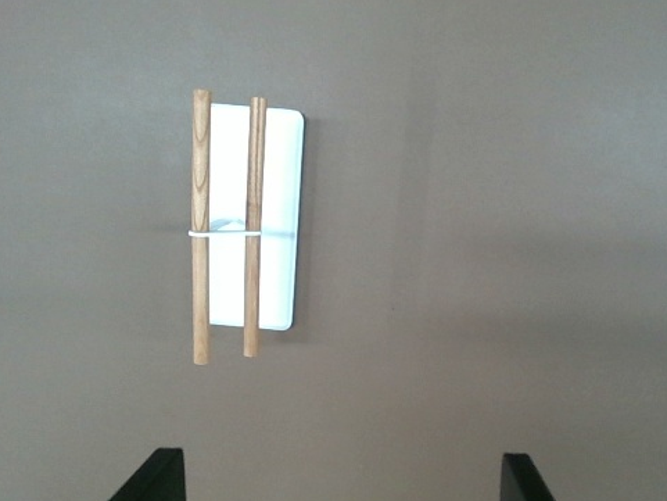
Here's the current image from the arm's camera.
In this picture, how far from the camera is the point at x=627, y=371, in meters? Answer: 0.584
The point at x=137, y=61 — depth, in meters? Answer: 0.594
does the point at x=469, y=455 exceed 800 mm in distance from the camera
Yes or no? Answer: No
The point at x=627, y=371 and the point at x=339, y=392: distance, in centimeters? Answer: 33.5
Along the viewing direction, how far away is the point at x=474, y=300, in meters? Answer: 0.591
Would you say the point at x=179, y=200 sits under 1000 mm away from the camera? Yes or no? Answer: Yes
